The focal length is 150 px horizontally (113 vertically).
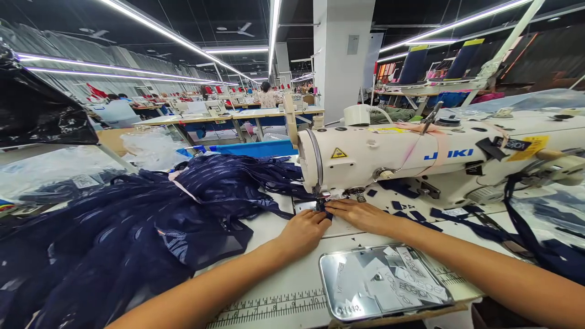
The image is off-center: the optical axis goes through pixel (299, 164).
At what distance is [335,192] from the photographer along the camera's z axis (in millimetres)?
237

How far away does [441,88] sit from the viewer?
0.456 meters

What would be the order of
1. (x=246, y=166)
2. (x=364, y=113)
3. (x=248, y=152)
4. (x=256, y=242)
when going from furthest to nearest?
(x=248, y=152) > (x=246, y=166) > (x=256, y=242) > (x=364, y=113)

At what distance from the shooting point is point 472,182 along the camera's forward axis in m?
0.254

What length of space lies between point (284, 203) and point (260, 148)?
572 millimetres

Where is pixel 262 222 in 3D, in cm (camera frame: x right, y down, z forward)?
(-8.3, 17.2, 32.2)

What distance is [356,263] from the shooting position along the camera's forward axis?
0.786ft

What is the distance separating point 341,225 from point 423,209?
200 mm

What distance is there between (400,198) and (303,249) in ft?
0.930

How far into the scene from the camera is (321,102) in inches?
83.54

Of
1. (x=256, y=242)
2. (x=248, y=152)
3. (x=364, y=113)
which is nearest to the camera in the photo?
(x=364, y=113)

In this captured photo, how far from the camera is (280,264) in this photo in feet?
0.729

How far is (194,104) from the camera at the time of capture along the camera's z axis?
173.4 cm

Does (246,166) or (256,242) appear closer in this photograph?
(256,242)

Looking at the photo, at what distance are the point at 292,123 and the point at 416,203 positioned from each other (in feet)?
1.241

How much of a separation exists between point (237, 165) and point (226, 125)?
6.303 feet

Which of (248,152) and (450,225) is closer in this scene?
(450,225)

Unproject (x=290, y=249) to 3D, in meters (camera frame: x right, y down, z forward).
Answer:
(-0.014, 0.174, 0.226)

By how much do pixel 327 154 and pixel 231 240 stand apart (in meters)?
0.298

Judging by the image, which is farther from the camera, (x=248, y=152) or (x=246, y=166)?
(x=248, y=152)

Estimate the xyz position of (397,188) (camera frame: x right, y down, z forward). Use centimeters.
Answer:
(26.6, 8.4, 39.4)

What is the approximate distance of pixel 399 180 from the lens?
0.412m

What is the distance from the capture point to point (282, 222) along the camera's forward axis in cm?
31.8
